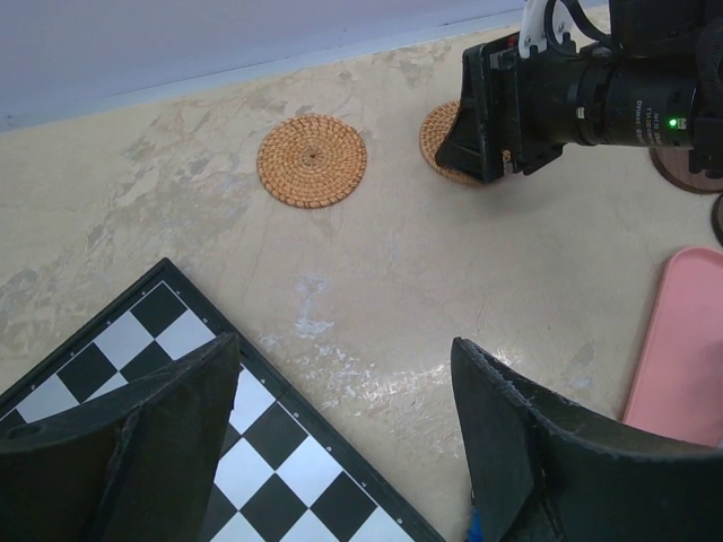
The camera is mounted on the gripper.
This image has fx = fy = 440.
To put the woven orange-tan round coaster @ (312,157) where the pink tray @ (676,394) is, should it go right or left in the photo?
right
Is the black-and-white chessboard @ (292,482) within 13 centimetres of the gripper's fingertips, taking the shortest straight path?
no
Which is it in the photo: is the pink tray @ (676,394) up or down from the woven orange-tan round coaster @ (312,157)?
down
